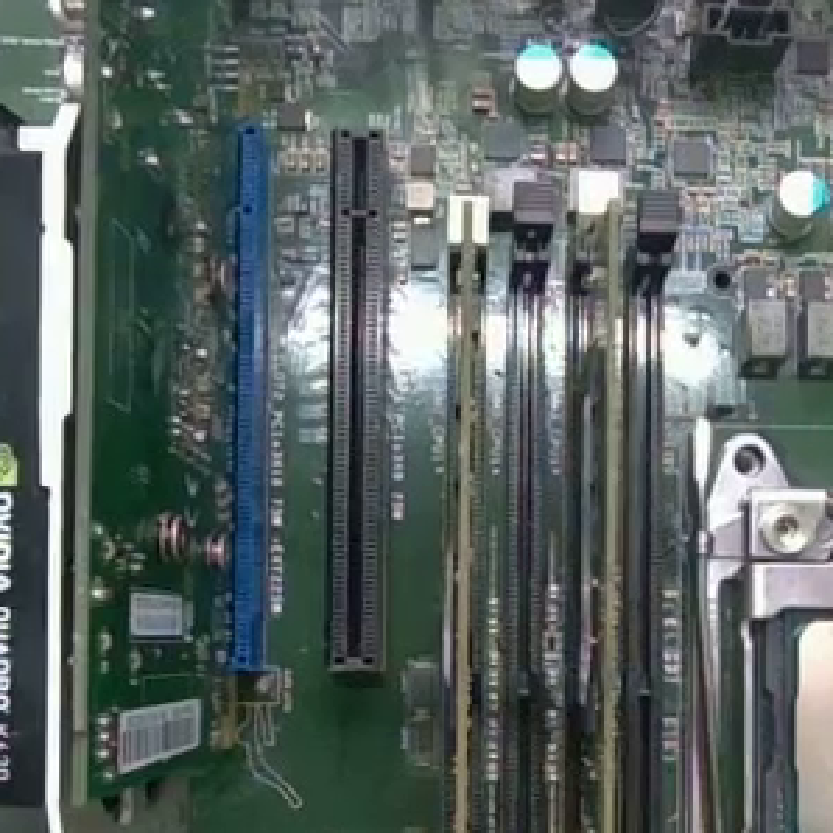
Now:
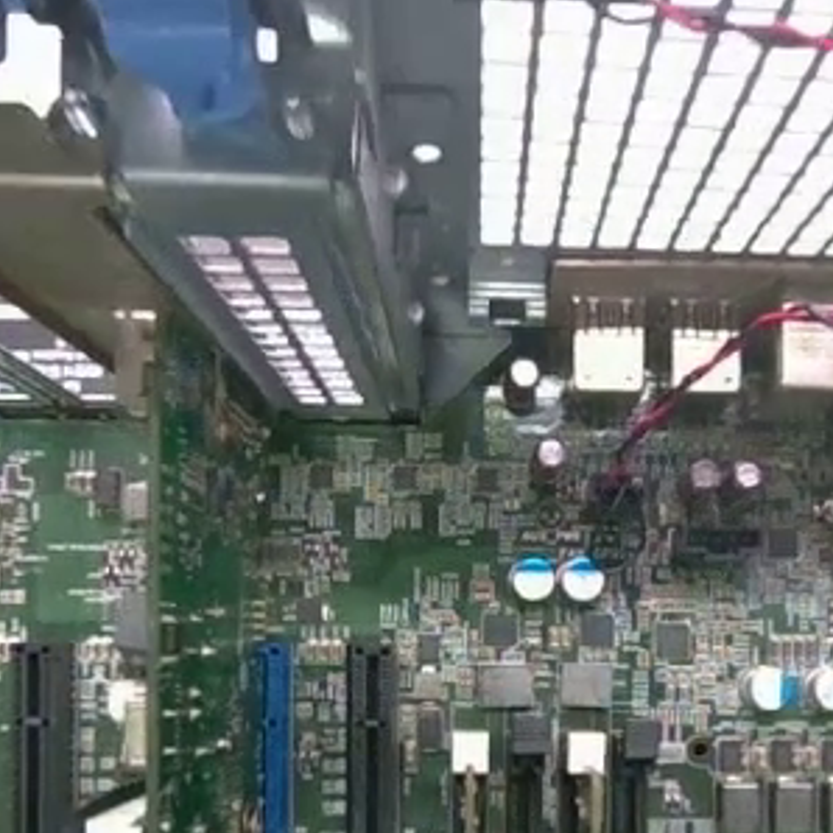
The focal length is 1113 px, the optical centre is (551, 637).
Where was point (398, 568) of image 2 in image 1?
[389, 73]
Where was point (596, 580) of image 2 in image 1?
[609, 67]
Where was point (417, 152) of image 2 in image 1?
out of view
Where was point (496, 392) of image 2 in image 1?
out of view
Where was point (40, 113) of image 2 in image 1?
out of view
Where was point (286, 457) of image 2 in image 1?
out of view
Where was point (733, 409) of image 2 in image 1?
out of view
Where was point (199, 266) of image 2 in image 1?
out of view
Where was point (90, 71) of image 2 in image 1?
out of view
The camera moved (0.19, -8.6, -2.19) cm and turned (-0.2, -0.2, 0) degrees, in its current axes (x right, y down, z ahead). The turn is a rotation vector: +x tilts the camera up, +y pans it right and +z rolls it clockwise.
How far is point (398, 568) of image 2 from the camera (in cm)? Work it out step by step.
In image 1: (389, 73)
Lens distortion: small
Corrected for the turn = (389, 73) rotated by (0.2, 0.2, 0) degrees = (393, 68)
Parallax in y = 68 - 568 = -500 px
Pixels from centre = 68 - 637 = -569 px
Depth = (focal length * move down - pixels from centre * move ahead) / parallax = (1113 * (-8.6) - (-569) * (-2.19)) / (-500) = (-9571.8 - 1246.11) / (-500) = -10817.91 / (-500) = 21.6 cm
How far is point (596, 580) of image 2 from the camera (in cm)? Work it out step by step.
In image 1: (609, 67)
Lens distortion: small
Corrected for the turn = (609, 67) rotated by (0.2, 0.2, 0) degrees = (613, 62)
Parallax in y = 62 - 580 = -518 px
Pixels from centre = 62 - 637 = -575 px
Depth = (focal length * move down - pixels from centre * move ahead) / parallax = (1113 * (-8.6) - (-575) * (-2.19)) / (-518) = (-9571.8 - 1259.25) / (-518) = -10831.05 / (-518) = 20.9 cm
